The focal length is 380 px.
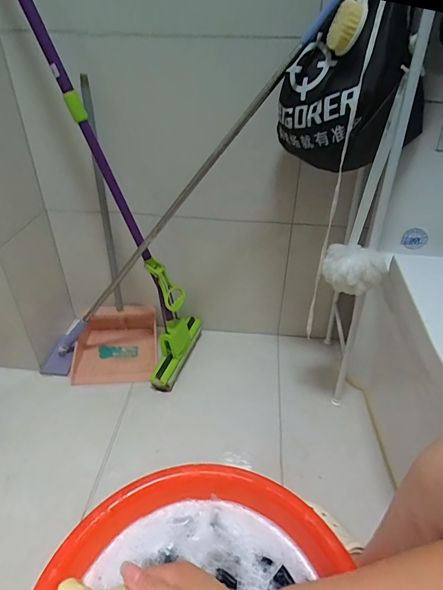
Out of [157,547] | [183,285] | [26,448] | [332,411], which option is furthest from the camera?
[183,285]

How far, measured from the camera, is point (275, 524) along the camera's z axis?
65.2 cm

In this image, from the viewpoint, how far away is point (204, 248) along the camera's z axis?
3.880 feet

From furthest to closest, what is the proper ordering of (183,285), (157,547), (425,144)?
(183,285)
(425,144)
(157,547)

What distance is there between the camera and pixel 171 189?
1289mm

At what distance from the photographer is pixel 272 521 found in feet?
2.151

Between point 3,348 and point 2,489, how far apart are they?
1.410 ft

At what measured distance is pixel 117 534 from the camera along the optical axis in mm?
644

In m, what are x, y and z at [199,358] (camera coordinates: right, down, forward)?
(-0.067, 0.190, 1.146)

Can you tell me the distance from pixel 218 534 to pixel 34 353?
0.764 meters

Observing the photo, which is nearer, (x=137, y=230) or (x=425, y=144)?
(x=425, y=144)

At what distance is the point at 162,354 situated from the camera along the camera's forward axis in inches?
43.08

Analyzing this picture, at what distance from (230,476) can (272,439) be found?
0.988 feet

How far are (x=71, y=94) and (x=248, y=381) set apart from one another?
2.766 ft

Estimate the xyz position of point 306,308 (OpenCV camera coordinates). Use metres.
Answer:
(0.296, 0.047, 1.324)

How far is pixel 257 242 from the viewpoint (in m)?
1.133

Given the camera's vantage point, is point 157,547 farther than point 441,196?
No

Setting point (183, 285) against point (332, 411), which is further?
point (183, 285)

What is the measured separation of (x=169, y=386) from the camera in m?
1.060

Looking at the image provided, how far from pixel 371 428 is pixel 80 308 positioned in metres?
0.986

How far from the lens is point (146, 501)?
67.2 centimetres

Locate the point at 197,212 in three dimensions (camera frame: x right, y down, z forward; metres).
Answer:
(-0.067, -0.231, 1.063)

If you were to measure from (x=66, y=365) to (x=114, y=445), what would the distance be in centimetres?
33.5
